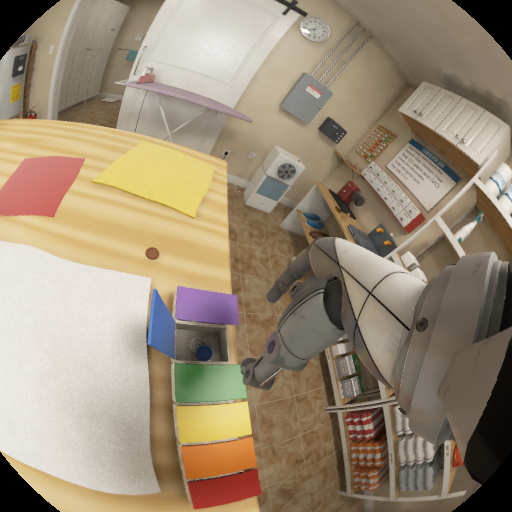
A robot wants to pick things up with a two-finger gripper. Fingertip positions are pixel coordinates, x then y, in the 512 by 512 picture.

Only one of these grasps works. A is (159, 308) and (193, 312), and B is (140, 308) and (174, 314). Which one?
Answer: B

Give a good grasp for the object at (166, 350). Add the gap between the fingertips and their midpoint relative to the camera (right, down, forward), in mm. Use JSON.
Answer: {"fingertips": [[159, 364], [164, 294]], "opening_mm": 68, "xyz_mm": [-84, 64, 151]}

